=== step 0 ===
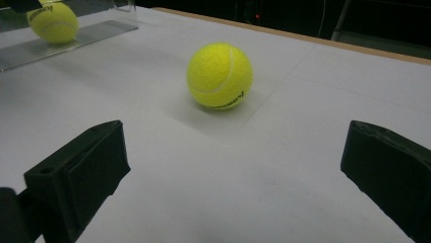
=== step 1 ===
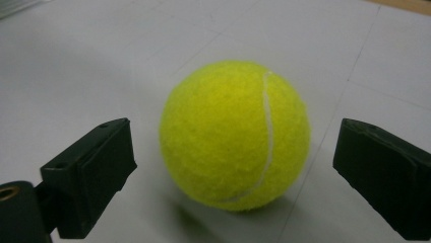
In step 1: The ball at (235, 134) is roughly 57 mm across.
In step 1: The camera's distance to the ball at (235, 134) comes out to 71 mm.
